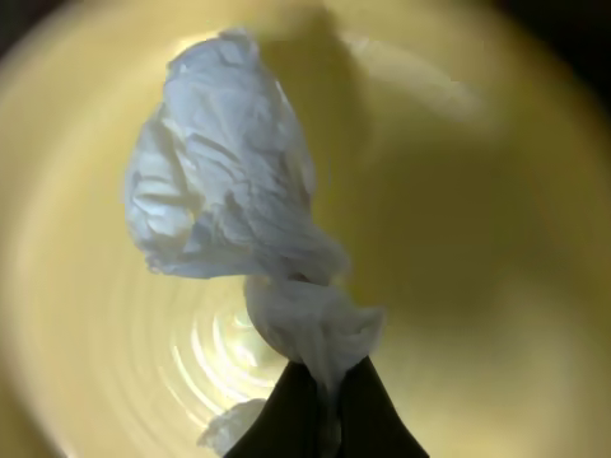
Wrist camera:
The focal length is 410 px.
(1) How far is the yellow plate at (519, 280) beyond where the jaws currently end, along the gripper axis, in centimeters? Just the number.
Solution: 2.7
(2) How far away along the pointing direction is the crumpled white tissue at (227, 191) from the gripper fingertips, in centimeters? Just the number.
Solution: 2.5
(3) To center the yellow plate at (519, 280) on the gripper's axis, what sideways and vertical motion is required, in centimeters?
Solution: right by 5.5, up by 1.0
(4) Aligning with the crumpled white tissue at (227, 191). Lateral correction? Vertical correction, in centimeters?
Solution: left by 2.4, up by 3.7
